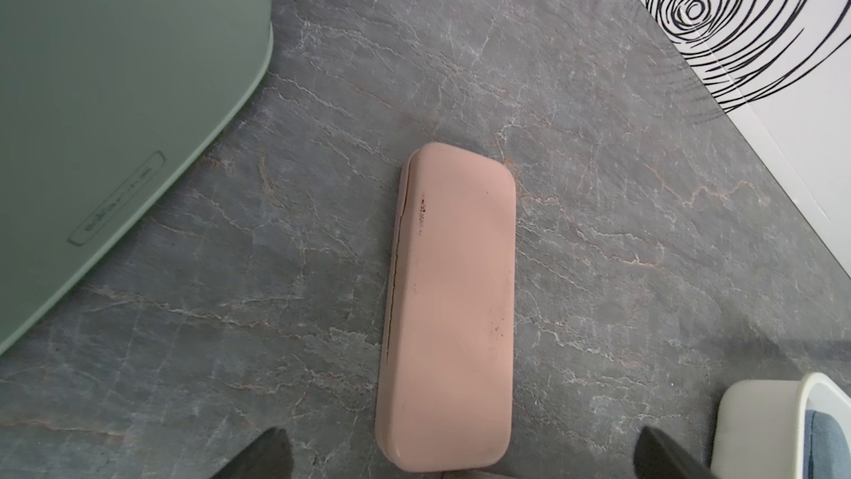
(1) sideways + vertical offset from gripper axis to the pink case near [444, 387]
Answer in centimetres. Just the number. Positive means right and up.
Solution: -1.0, -6.4
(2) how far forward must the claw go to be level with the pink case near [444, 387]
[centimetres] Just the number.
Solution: 7.3
